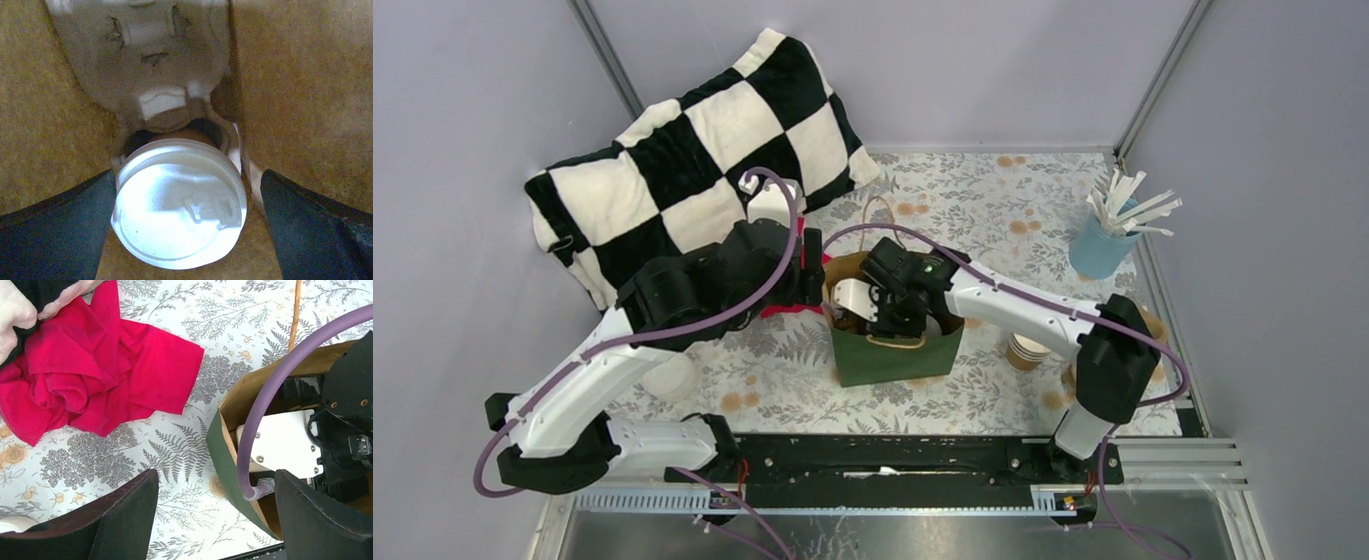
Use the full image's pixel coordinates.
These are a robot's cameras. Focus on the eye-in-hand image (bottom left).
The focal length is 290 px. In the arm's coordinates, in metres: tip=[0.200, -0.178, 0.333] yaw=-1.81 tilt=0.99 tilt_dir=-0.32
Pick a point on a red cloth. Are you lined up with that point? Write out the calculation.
Red cloth: pixel (91, 382)
Spot straight below the gripper: (196, 469)
Offset right in the picture ≈ -0.148 m
Offset up in the picture ≈ 0.119 m
Picture right, in the arm's axes = (cos(yaw), sin(yaw)) = (cos(-1.81), sin(-1.81)) = (-0.237, -0.972)
Picture up, in the arm's axes = (-sin(yaw), cos(yaw)) = (0.972, -0.237)
Move = offset right × picture right + offset up × picture up = -0.148 × (-0.237, -0.972) + 0.119 × (0.972, -0.237) = (0.151, 0.116) m
New position = tip + move = (0.200, -0.178) + (0.151, 0.116) = (0.351, -0.062) m
Distance to move = √(0.151² + 0.116²) = 0.190 m
Lined up (within 0.02 m)? 0.190 ≥ 0.02, so no
